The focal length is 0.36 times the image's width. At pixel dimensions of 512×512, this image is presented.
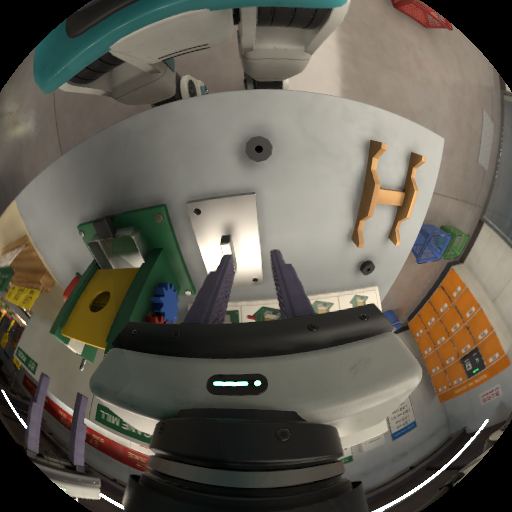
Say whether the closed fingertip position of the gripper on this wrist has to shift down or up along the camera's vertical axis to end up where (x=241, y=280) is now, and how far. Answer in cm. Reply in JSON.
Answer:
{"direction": "down", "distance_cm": 3.5}

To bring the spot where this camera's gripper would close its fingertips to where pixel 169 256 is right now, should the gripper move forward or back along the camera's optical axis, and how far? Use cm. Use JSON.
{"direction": "forward", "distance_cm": 5.6}

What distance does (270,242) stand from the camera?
0.272 metres

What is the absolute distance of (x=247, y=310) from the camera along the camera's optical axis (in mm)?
346

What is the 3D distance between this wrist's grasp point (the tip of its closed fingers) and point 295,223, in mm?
92

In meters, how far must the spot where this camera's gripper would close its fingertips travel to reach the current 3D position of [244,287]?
0.136

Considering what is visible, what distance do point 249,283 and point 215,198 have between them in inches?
6.27

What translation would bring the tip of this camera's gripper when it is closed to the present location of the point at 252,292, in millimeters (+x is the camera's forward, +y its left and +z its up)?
(135, 2, -63)

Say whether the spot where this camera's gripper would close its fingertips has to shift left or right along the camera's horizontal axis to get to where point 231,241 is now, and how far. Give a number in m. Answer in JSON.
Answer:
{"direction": "left", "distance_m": 0.029}

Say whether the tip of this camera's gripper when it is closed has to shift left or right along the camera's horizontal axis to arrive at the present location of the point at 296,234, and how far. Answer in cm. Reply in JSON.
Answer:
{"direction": "right", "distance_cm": 6.4}

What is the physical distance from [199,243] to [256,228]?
0.281 ft

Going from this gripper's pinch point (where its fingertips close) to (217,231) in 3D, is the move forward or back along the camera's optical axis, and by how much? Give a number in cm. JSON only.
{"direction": "forward", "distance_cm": 3.8}

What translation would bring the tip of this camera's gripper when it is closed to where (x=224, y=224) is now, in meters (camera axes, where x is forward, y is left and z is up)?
(0.032, 0.038, 0.049)

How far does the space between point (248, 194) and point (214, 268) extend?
13.3 cm

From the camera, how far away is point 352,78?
1.804 ft

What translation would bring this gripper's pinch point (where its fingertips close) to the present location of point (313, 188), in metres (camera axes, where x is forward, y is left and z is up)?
(0.012, -0.079, 0.095)

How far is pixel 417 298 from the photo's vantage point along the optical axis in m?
1.962

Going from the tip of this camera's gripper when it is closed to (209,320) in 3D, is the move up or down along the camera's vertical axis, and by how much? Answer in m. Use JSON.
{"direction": "down", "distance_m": 0.030}

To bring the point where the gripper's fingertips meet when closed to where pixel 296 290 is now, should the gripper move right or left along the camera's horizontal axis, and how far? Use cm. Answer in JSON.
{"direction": "right", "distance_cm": 3.1}

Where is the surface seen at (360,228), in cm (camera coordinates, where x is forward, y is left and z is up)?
(24.9, -16.1, 4.2)
